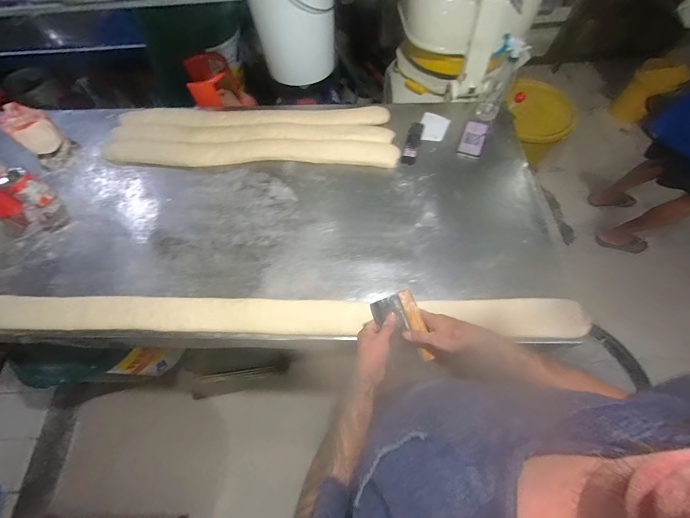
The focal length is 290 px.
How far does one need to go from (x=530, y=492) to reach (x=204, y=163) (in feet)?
3.610

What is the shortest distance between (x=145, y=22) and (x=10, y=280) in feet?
3.660

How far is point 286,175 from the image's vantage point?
3.079 feet

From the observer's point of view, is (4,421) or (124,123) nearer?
(124,123)

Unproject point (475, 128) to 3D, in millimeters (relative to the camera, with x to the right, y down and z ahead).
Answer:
(446, -446, 993)

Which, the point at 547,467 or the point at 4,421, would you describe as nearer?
the point at 547,467

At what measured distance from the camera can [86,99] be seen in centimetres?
206.0

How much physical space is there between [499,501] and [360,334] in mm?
405

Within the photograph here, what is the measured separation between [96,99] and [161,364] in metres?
2.028

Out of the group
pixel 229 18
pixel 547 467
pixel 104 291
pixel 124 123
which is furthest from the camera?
pixel 229 18

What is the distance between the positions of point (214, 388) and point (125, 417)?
16.08 inches

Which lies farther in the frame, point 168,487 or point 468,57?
point 168,487

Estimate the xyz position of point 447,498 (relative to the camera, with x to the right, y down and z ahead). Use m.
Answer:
(0.079, 0.184, 0.223)

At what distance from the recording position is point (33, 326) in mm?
731

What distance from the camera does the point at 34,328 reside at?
2.391ft

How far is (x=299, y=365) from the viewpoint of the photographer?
53.01 inches

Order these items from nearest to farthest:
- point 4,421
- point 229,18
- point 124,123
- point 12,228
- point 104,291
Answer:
point 104,291, point 12,228, point 124,123, point 229,18, point 4,421

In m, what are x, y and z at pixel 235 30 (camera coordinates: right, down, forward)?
(-0.477, -0.992, 1.258)

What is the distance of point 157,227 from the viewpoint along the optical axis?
0.862m

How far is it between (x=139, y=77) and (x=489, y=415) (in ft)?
6.162

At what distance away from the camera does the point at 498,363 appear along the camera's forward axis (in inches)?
19.54

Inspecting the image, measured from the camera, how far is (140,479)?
1275 mm

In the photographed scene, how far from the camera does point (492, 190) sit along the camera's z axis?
92.9 cm
